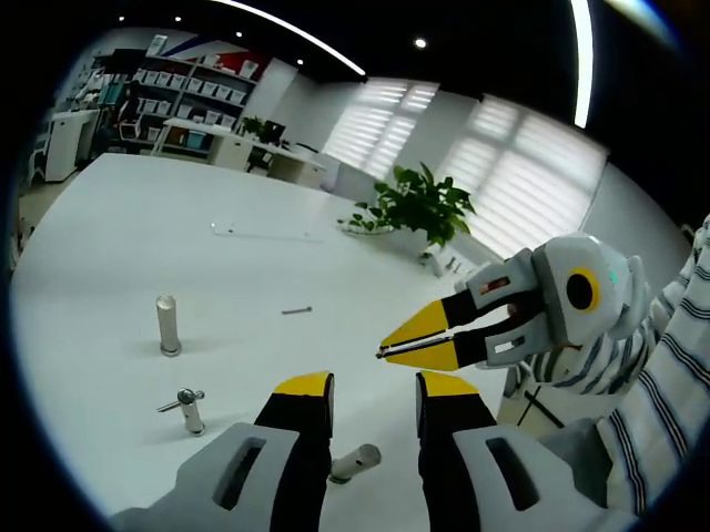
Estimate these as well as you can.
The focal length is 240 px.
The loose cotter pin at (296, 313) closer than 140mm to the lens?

Nope

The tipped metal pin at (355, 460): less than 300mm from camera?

Yep

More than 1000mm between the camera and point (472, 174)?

Yep

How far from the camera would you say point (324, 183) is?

~3502mm

